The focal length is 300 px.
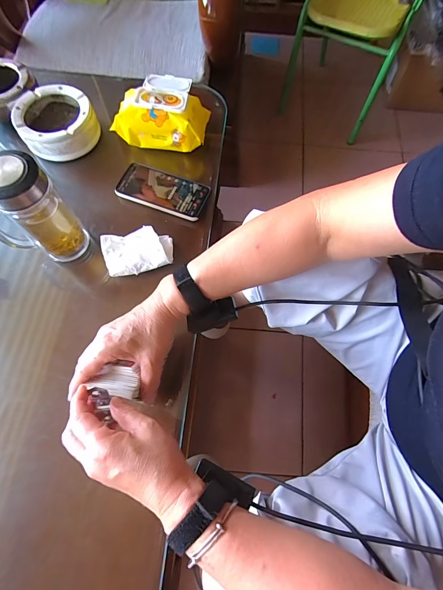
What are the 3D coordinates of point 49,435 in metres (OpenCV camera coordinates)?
(-0.241, 0.200, 0.427)

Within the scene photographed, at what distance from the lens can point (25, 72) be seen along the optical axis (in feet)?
2.139

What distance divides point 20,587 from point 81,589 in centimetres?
7.2

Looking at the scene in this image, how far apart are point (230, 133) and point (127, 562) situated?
1064mm

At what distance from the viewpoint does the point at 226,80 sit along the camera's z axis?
3.095ft

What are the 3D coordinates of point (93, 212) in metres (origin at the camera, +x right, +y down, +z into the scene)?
(-0.225, -0.144, 0.566)

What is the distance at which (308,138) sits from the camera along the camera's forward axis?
144.6 cm

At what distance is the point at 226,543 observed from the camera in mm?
240

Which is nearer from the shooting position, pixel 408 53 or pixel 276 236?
pixel 276 236

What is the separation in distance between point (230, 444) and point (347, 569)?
845 mm

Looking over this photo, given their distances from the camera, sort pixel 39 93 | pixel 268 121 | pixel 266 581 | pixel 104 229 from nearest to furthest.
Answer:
pixel 266 581
pixel 104 229
pixel 39 93
pixel 268 121

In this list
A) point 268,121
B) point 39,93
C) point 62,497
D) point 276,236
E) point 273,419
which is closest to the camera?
point 276,236

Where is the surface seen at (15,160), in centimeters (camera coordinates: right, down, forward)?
(-25.7, -16.7, 41.0)

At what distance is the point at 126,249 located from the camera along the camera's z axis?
1.679 feet

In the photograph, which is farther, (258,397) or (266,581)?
(258,397)

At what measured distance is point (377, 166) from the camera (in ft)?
4.141

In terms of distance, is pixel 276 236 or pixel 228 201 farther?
pixel 228 201

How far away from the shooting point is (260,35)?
1.436 metres

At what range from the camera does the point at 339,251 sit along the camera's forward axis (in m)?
0.339

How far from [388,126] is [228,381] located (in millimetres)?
1184

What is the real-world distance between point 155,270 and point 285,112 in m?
1.141

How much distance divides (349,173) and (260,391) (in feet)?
3.149

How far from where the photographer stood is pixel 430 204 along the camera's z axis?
23.5cm
